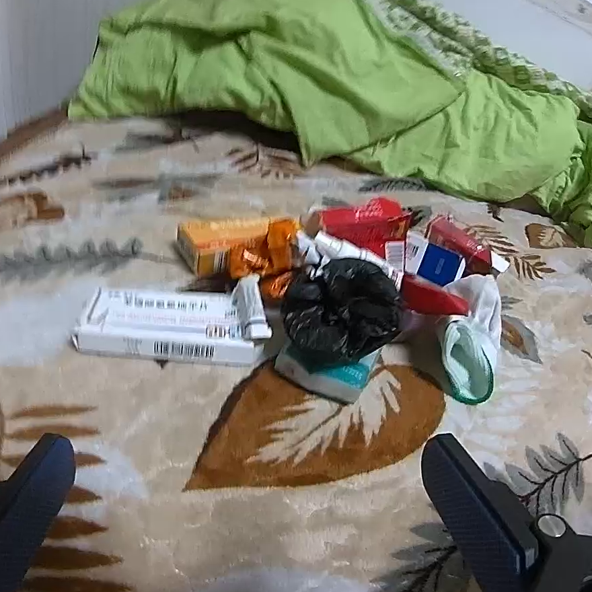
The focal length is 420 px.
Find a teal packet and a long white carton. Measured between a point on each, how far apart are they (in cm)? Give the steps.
Teal packet: pixel (334, 372), depth: about 23.6 cm
Long white carton: pixel (163, 328), depth: about 25.5 cm
Gap in the image plane: about 10.6 cm
Depth gap = 25.5 - 23.6 = 1.9 cm
Distance = sqrt(gap in the image plane^2 + depth gap^2) = sqrt(10.6^2 + 1.9^2) = 10.8 cm
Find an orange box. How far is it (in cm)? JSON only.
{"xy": [227, 246], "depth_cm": 32.8}
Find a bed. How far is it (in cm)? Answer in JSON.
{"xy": [130, 515], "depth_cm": 17.1}
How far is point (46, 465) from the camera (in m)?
0.090
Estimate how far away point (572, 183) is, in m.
0.617
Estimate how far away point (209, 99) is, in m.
0.569
